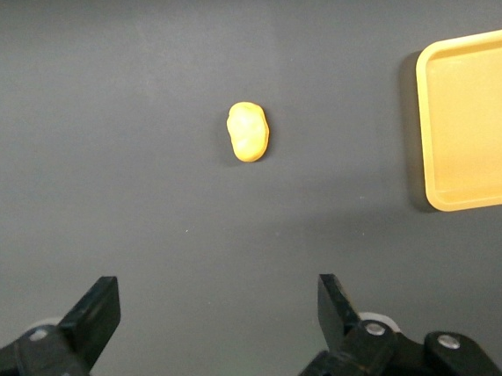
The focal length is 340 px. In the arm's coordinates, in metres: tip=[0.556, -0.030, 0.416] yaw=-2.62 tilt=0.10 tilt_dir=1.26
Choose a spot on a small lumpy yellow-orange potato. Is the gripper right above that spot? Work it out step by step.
Small lumpy yellow-orange potato: at (247, 125)
Spot straight below the gripper: (253, 166)
Offset right in the image ≈ -0.006 m
Offset up in the image ≈ 0.072 m
Image right, in the arm's axes = (cos(yaw), sin(yaw)) = (cos(-2.62), sin(-2.62)) = (-0.867, -0.498)
Image up, in the arm's axes = (-sin(yaw), cos(yaw)) = (0.498, -0.867)
Move = offset right × image right + offset up × image up = -0.006 × (-0.867, -0.498) + 0.072 × (0.498, -0.867) = (0.041, -0.059) m
New position = tip + move = (0.556, -0.030) + (0.041, -0.059) = (0.597, -0.089) m
Distance to move = √(0.041² + (-0.059)²) = 0.072 m
Lined up (within 0.02 m)? 0.072 ≥ 0.02, so no
